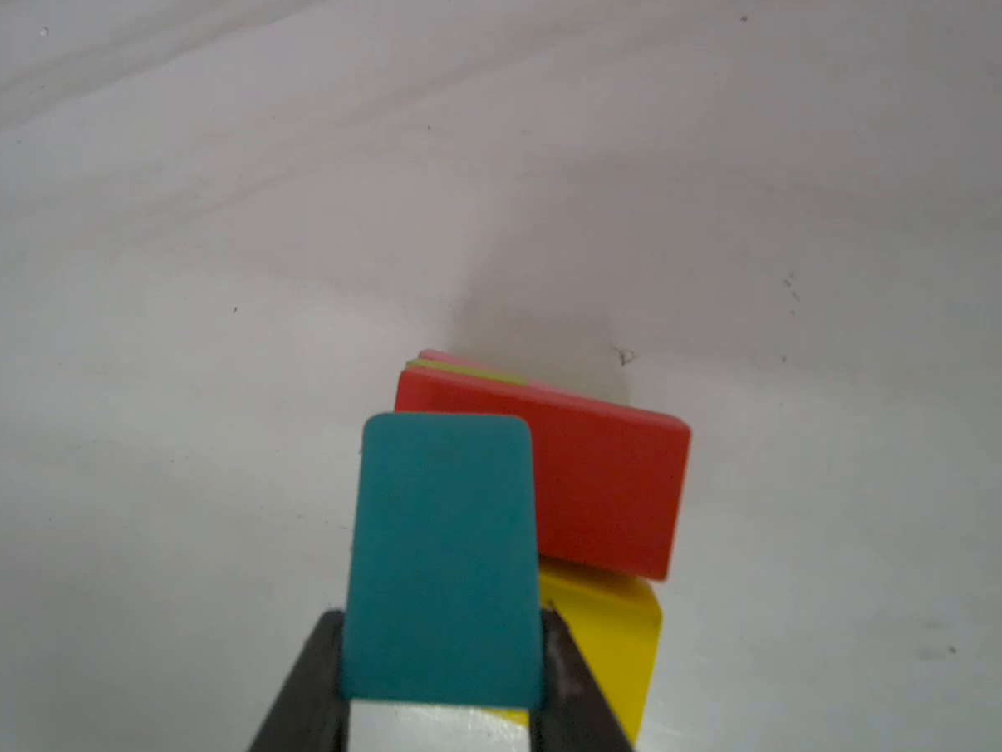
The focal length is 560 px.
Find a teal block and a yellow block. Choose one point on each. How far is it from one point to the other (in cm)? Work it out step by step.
Teal block: at (440, 617), depth ≈ 8.0 cm
Yellow block: at (606, 604), depth ≈ 11.3 cm
Offset across the image ≈ 3.7 cm
Depth offset = 11.3 - 8.0 = 3.3 cm
Total distance = sqrt(offset across the image^2 + depth offset^2) = sqrt(3.7^2 + 3.3^2) = 5.0 cm
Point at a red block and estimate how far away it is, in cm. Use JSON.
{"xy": [606, 451], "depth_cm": 11.2}
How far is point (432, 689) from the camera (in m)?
0.076
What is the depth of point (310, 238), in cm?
18.9
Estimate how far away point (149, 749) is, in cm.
20.3
